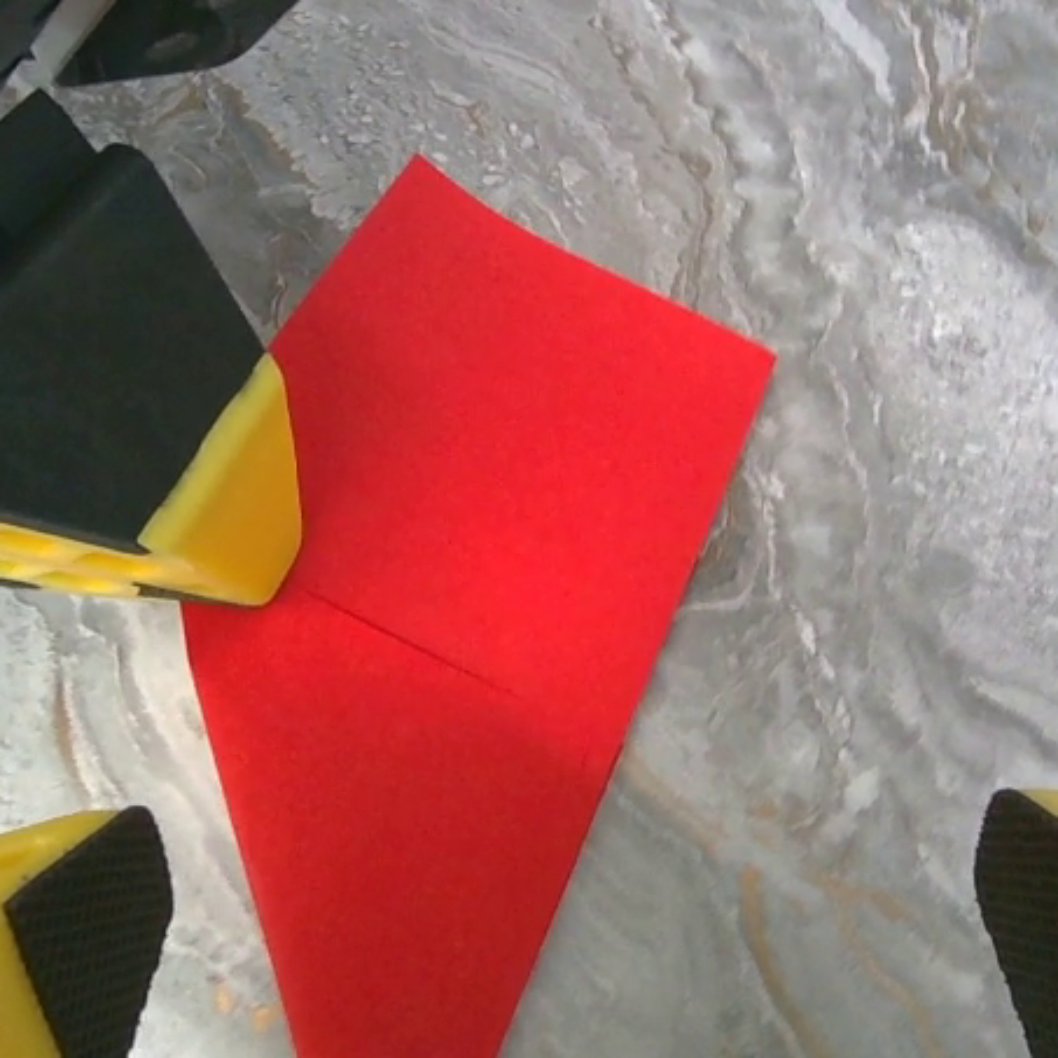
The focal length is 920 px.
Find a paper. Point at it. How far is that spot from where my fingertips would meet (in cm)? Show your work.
Where the fingertips would meet: pixel (571, 843), depth ≈ 9.3 cm
Paper: pixel (477, 571), depth ≈ 18.2 cm
Forward = object depth - fingertip depth = 18.2 - 9.3 = 8.9 cm
Right of the fingertips ≈ -1.8 cm
Down from the fingertips ≈ -2.1 cm
Straight-line distance = √(forward² + right² + down²) = √(8.9² + (-1.8)² + (-2.1)²) = 9.3 cm
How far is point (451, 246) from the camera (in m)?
0.211
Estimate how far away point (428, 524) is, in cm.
18.4
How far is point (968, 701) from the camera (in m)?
0.182
